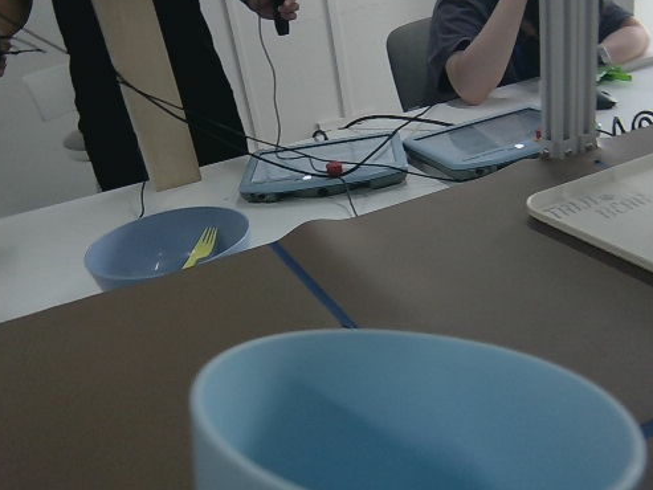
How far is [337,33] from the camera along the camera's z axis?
2596 millimetres

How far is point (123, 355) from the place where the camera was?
0.508 metres

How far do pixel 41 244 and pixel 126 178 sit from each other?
0.389m

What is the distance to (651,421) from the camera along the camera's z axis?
0.366 m

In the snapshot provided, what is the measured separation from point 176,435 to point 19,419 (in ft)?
0.429

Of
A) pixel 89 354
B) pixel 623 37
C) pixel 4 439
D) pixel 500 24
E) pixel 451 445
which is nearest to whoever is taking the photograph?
pixel 451 445

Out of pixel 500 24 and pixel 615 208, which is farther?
pixel 500 24

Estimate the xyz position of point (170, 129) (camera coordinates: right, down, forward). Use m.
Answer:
(-0.292, -0.216, 1.156)

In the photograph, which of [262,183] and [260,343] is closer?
[260,343]

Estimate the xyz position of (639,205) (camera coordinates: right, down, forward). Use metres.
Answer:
(0.315, -0.039, 0.622)

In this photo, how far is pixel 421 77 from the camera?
182.7cm

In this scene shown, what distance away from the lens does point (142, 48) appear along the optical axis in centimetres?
110.0

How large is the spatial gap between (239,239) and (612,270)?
0.424 metres

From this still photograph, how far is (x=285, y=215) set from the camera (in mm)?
990

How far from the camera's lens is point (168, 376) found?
0.473 metres

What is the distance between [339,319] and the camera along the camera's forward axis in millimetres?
510

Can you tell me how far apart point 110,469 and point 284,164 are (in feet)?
2.639

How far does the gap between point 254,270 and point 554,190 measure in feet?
1.067

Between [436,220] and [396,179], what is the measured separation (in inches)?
15.10

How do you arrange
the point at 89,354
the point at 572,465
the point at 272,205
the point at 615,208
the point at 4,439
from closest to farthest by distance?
the point at 572,465, the point at 4,439, the point at 89,354, the point at 615,208, the point at 272,205

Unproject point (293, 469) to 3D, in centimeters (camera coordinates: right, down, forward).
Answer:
(-0.9, 6.1, 16.7)

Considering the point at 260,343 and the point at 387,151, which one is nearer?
the point at 260,343

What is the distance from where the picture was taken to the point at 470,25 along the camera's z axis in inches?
57.50
